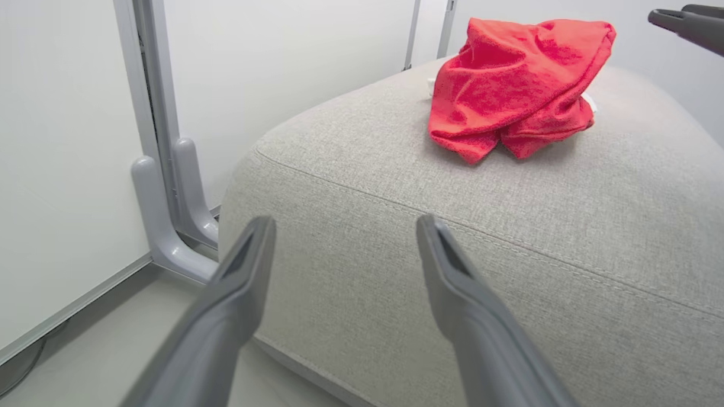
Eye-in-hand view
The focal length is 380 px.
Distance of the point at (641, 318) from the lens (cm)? 24.1cm from the camera.
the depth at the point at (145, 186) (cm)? 55.5cm or so.
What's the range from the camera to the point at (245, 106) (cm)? 71.6cm or so.
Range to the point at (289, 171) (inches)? It's 14.1in away.
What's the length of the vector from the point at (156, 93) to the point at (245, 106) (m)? Approximately 0.193m.
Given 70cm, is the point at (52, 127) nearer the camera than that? yes
